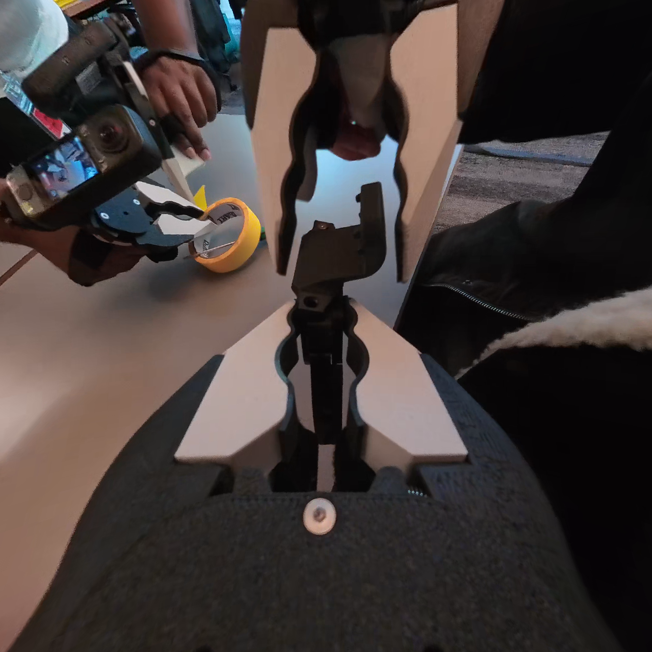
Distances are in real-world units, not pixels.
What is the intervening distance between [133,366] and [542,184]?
1.720m

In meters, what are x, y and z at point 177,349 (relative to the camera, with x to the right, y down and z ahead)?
(-0.170, 0.027, 0.312)

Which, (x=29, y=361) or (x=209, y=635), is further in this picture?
(x=29, y=361)

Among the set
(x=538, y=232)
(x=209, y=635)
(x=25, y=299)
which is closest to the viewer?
(x=209, y=635)

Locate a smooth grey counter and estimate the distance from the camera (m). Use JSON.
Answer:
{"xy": [88, 352], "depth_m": 0.330}

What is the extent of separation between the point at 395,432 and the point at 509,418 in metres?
0.204

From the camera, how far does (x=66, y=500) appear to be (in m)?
0.249

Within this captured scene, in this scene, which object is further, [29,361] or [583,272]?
[29,361]

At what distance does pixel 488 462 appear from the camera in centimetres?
6.2

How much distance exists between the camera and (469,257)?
30.0cm

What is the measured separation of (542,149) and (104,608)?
2.005m

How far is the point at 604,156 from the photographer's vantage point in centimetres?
19.7

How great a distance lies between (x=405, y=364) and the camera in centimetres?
9.0

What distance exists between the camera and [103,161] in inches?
7.43

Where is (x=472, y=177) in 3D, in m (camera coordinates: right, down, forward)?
(0.739, -0.749, 1.379)

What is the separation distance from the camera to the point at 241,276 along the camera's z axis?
35.2 centimetres

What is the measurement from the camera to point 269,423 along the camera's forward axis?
71 mm

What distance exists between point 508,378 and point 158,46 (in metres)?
0.528
